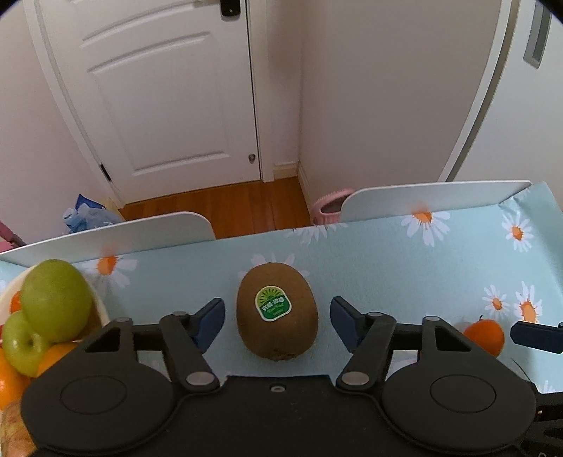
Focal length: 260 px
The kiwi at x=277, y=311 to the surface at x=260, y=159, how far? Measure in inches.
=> roughly 45.8 inches
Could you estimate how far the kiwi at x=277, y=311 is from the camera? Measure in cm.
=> It's 14.3 centimeters away.
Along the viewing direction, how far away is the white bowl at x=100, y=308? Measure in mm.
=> That's 144 millimeters.
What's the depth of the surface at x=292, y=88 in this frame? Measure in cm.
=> It's 92.9 centimeters away.
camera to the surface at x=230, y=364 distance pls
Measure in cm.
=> 16.0 centimeters, roughly.
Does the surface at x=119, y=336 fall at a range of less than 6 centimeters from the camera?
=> no
